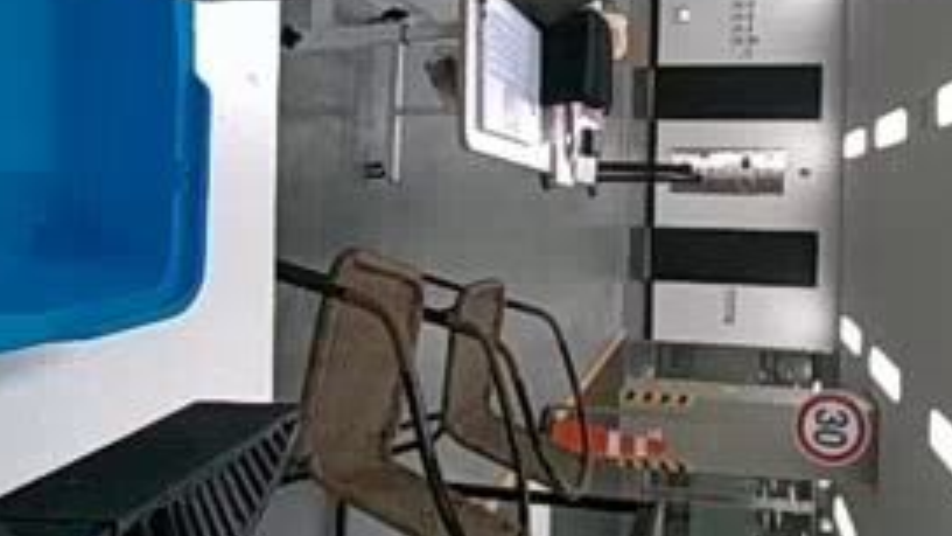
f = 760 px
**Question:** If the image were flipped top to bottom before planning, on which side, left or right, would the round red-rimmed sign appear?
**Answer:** Right

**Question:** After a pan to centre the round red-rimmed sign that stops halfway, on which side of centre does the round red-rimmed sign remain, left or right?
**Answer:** Right

